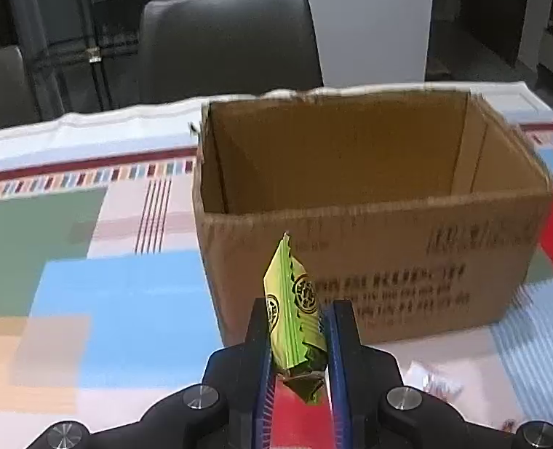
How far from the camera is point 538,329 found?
33.3 cm

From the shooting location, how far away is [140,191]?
20.28 inches

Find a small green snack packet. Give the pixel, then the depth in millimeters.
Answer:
[294, 306], 102 millimeters

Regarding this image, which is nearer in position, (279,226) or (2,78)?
(279,226)

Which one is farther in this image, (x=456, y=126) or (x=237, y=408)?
(x=456, y=126)

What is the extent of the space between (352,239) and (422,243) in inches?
1.76

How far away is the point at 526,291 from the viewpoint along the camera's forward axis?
1.210ft

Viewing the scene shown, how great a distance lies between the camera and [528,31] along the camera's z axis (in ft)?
7.426

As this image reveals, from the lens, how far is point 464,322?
331mm

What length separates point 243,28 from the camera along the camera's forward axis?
86.4 centimetres

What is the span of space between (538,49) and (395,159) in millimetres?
2502

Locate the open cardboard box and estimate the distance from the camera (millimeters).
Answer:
[372, 215], 242 millimeters

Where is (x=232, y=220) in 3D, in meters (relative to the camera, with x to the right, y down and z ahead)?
(-0.024, -0.002, 0.241)

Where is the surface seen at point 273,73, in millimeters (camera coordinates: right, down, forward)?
(-9, -312, 894)

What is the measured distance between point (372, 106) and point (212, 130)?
0.133 meters

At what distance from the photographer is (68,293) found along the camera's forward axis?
0.399 m

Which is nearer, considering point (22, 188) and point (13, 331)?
point (13, 331)

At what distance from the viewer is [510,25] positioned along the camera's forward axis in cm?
246.5

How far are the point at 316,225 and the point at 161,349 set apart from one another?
189 mm

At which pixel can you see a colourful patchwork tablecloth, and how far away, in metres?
(16,287), 0.404 metres
